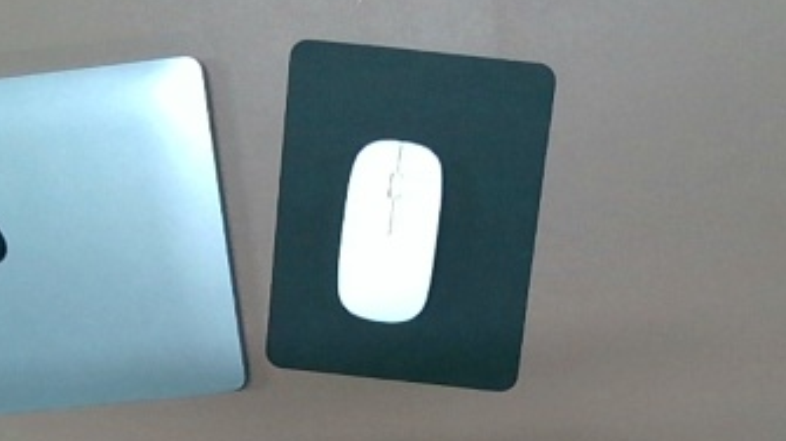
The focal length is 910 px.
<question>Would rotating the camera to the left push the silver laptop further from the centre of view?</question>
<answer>no</answer>
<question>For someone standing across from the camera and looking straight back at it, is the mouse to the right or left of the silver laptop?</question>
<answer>left</answer>
